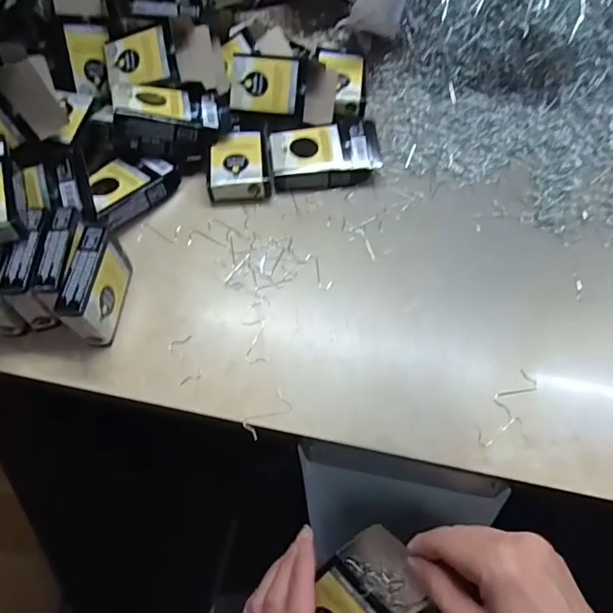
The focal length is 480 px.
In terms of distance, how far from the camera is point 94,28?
0.446 m

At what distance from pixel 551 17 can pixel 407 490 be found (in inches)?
17.15

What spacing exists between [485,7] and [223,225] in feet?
1.089

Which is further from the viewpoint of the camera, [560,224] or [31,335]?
[560,224]

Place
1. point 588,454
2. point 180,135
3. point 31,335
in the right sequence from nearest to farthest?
point 588,454 → point 31,335 → point 180,135

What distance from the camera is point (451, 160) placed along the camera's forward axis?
1.507 ft

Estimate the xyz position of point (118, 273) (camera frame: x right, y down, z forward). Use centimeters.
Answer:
(-14.3, -2.5, 36.8)

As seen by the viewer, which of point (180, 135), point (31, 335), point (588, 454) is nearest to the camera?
point (588, 454)

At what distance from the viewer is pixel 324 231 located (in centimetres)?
42.2

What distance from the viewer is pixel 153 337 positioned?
371mm

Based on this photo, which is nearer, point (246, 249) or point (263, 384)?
point (263, 384)

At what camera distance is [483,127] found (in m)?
0.478

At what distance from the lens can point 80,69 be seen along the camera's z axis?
1.459 feet

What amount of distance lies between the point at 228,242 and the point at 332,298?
0.339ft

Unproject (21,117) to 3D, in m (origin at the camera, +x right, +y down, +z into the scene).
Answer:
(-0.224, -0.148, 0.379)

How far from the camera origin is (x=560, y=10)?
1.444 feet

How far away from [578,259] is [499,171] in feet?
0.357

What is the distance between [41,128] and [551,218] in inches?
17.28

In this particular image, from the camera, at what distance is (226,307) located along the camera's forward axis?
38.6 cm

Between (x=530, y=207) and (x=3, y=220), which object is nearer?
(x=3, y=220)

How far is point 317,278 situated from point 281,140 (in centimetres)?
14.0

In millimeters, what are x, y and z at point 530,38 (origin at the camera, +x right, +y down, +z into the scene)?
(211, -253, 456)

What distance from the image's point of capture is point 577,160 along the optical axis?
459 millimetres
